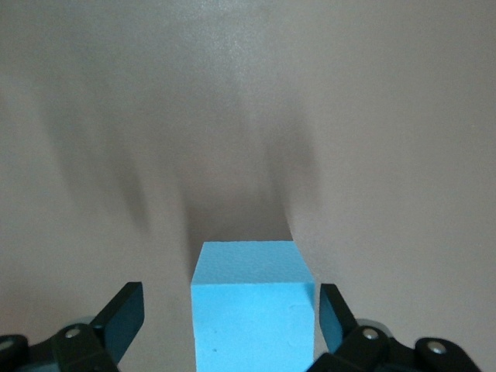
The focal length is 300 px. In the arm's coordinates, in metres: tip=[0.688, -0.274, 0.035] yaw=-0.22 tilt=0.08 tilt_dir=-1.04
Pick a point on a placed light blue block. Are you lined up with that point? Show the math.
Placed light blue block: pixel (253, 287)
Where the gripper would land: (231, 302)
Error right in the picture ≈ 0.011 m
Error up in the picture ≈ 0.018 m
Picture right, in the arm's axes = (cos(yaw), sin(yaw)) = (cos(-0.22), sin(-0.22)) = (0.976, -0.218)
Picture up, in the arm's axes = (-sin(yaw), cos(yaw)) = (0.218, 0.976)
Move = error right × picture right + error up × picture up = 0.011 × (0.976, -0.218) + 0.018 × (0.218, 0.976) = (0.015, 0.015) m
New position = tip + move = (0.688, -0.274) + (0.015, 0.015) = (0.703, -0.259) m
Length of the move = √(0.015² + 0.015²) = 0.021 m
Lined up (within 0.02 m)? 0.021 ≥ 0.02, so no
